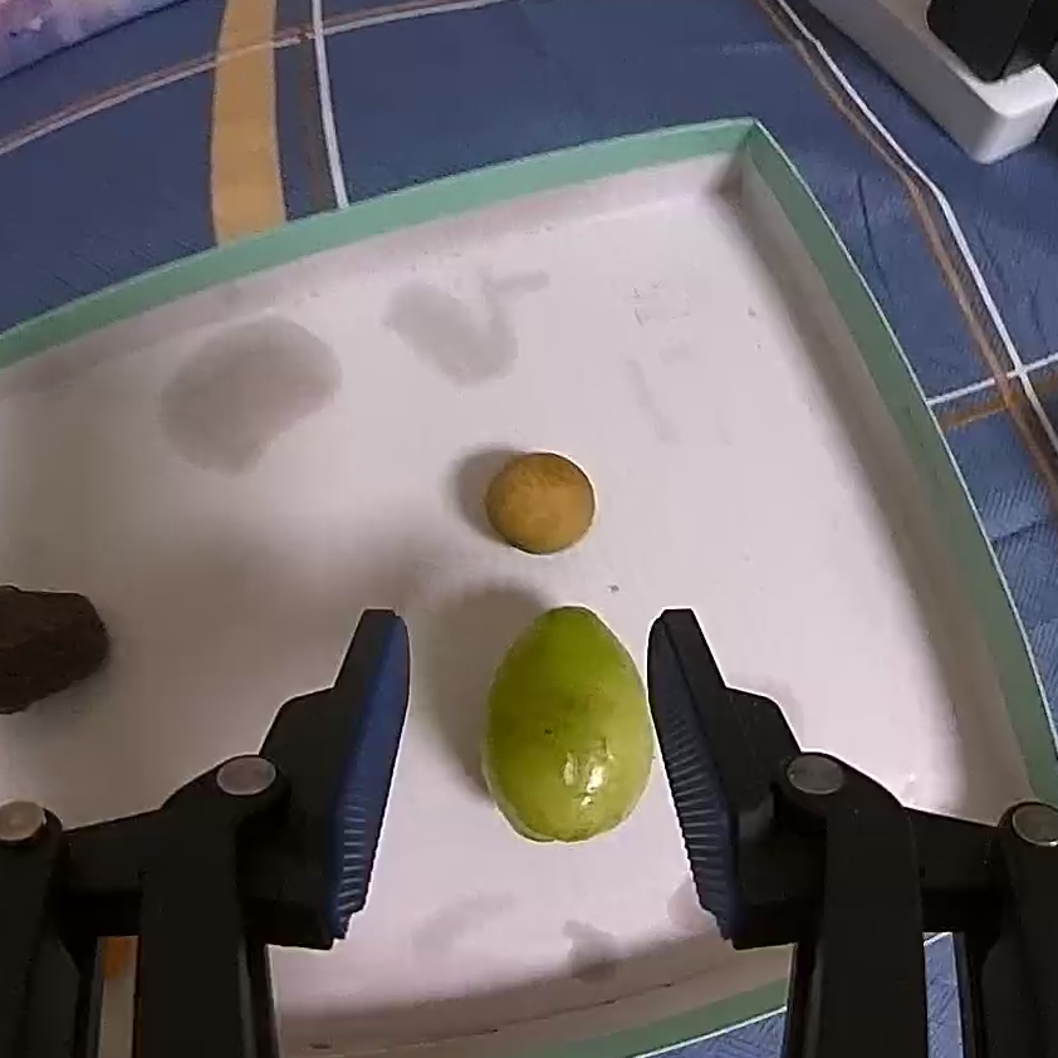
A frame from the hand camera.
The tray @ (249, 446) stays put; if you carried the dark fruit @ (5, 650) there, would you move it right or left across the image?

right

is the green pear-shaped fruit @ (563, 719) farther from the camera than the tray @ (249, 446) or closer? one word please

closer

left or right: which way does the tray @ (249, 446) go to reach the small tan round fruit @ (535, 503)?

right

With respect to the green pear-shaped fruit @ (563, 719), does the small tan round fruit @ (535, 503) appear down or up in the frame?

up

